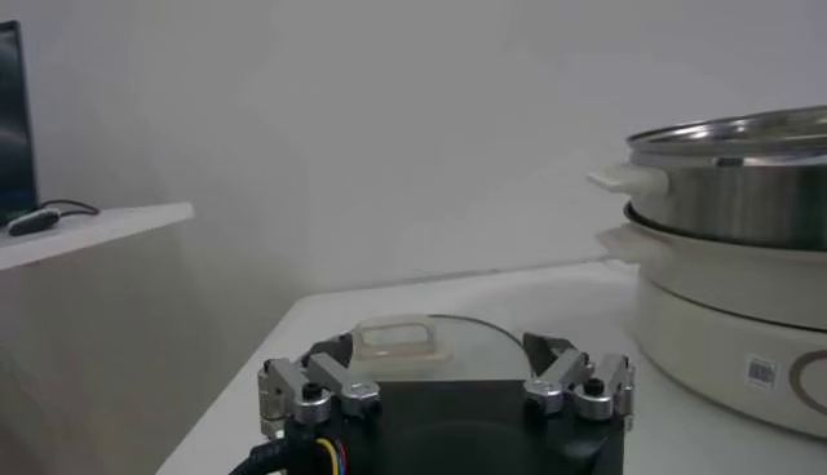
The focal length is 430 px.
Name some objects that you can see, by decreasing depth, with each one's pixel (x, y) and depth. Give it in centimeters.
1. white electric cooker: [726, 231], 29.1 cm
2. stainless steel steamer pot: [757, 180], 26.8 cm

